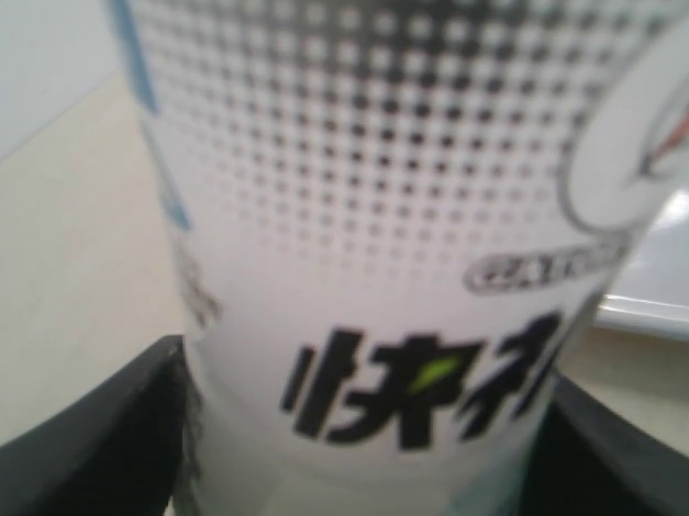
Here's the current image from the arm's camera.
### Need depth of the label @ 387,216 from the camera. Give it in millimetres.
Roughly 48 millimeters.

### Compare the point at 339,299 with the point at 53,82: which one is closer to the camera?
The point at 339,299.

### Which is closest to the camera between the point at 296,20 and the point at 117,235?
The point at 296,20.

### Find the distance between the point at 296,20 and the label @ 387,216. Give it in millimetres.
Roughly 18 millimeters.

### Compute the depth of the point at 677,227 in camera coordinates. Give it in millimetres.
Roughly 190 millimeters.

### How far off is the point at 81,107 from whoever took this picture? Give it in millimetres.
Roughly 415 millimeters.

